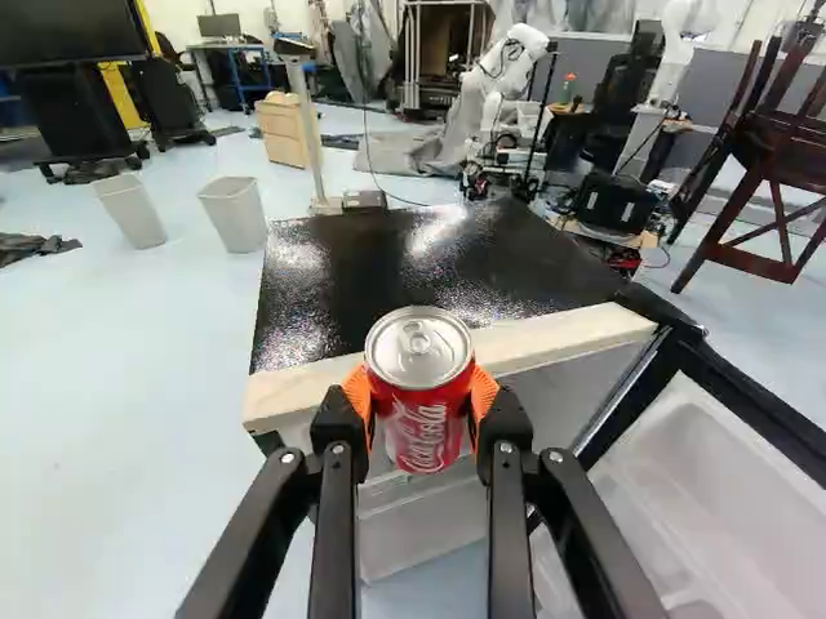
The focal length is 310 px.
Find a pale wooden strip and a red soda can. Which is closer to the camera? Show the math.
Pale wooden strip: at (279, 396), depth ≈ 27.2 cm
Red soda can: at (417, 347), depth ≈ 15.9 cm
Depths: 15.9 < 27.2
Answer: red soda can
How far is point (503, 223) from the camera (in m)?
0.53
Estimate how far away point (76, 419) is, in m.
1.04
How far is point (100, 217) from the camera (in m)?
2.26
